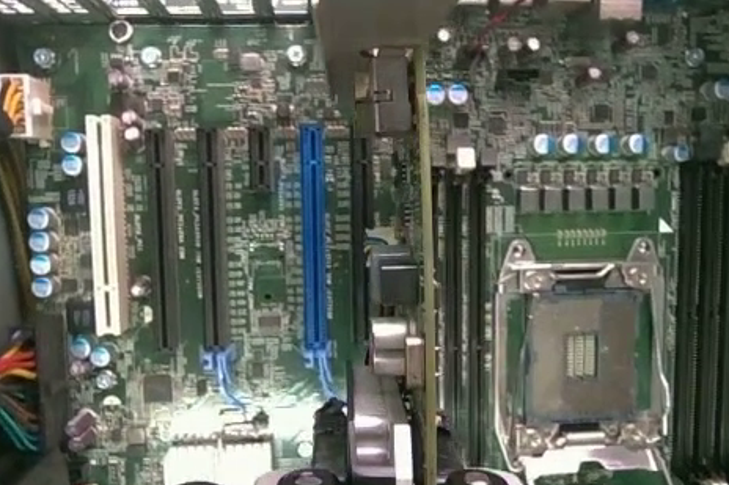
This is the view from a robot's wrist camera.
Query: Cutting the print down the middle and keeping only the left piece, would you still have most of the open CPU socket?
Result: no
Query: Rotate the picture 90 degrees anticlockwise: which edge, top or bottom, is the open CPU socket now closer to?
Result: top
